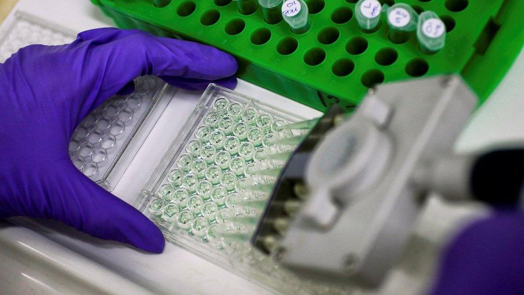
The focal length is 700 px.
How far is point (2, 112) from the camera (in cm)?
38.9
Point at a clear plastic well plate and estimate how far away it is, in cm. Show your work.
Location: (223, 184)
Opposite edges: (213, 84), (231, 270)
Size in pixels = √((231 − 213)² + (270 − 84)²) = 187 px
Real size ≈ 10.1 cm
Distance = focal length × real size / size in pixels = 700 × 10.1 / 187 = 37.8 cm
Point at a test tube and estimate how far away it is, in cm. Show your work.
Location: (430, 33)
Opposite edges: (428, 11), (433, 53)
Size in pixels = √((433 − 428)² + (53 − 11)²) = 42 px
Real size ≈ 2.2 cm
Distance = focal length × real size / size in pixels = 700 × 2.2 / 42 = 36.7 cm
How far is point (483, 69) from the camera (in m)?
0.36
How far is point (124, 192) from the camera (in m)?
0.40
